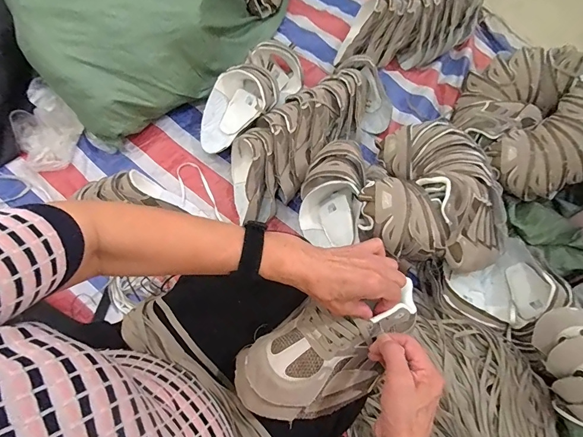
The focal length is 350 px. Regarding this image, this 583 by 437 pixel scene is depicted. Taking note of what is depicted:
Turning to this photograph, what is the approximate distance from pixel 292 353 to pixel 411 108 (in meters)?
0.872

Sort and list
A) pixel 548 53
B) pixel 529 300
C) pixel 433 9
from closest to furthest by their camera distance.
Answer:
1. pixel 529 300
2. pixel 548 53
3. pixel 433 9

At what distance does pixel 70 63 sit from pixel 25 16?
0.128 metres

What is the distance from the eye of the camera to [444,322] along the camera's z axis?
2.267 ft

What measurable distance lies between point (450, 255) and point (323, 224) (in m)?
0.282

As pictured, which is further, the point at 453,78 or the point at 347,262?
the point at 453,78

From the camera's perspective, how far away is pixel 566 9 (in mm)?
1138

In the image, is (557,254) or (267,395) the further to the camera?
(557,254)

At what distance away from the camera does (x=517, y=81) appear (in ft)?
2.971

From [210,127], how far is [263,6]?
454 millimetres

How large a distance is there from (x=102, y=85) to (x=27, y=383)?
33.29 inches

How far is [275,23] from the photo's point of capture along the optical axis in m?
1.121

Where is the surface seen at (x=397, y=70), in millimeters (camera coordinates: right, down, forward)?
(330, -461, 1090)

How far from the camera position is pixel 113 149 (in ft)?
3.225

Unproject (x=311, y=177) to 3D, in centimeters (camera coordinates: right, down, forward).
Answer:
(4.8, -9.6, 82.3)

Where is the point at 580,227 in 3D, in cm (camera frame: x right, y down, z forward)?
(68.5, 2.0, 82.8)

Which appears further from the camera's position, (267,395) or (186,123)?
(186,123)

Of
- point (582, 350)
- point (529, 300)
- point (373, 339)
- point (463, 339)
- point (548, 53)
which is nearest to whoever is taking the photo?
point (373, 339)

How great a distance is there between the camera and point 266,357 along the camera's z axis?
401mm

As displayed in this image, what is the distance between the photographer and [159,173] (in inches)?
38.50

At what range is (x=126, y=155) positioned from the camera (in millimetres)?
984

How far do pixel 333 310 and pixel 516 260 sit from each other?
64.9 centimetres

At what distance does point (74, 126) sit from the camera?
97.6 centimetres
